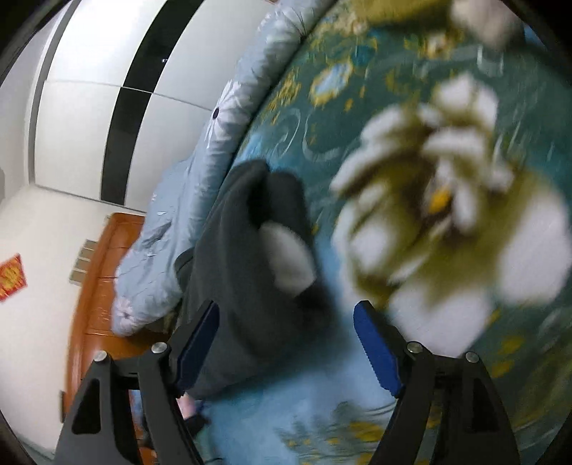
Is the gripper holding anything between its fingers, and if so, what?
The gripper does not appear to be holding anything, as its fingers are open.
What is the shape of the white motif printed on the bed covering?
A large, many-petalled flower
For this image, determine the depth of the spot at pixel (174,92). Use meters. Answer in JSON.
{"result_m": 1.141}
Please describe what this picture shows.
The picture shows a dark, bundled piece of fabric lying on a blue-green floral bed covering, with two black gripper fingers in the foreground and pale furniture panels in the background.
